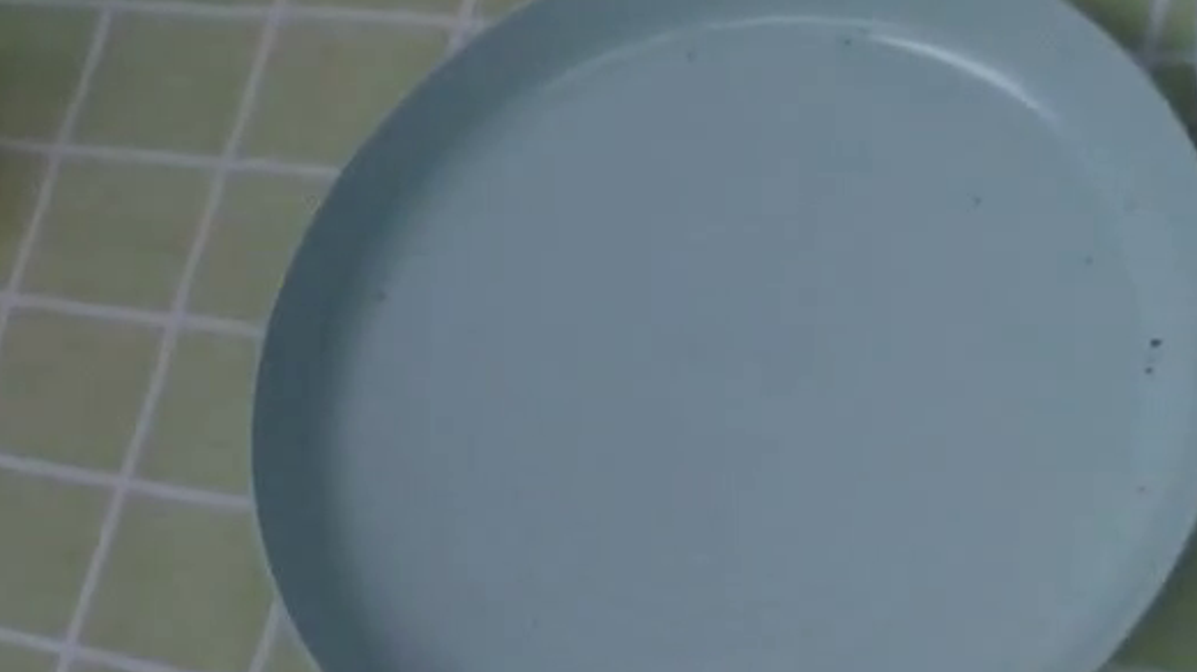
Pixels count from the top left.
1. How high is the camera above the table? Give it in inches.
approximately 14.8 inches
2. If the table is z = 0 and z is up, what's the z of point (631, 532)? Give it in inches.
approximately 0.0 inches
